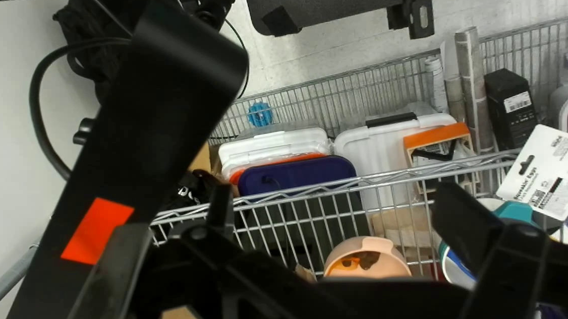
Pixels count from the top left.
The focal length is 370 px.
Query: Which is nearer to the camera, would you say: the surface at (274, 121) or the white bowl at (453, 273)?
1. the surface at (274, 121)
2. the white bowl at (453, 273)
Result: 2
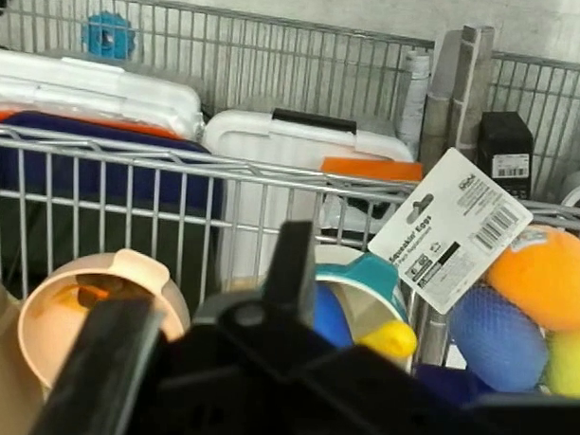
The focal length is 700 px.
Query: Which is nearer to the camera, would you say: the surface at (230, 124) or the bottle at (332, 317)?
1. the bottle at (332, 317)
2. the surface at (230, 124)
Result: 1
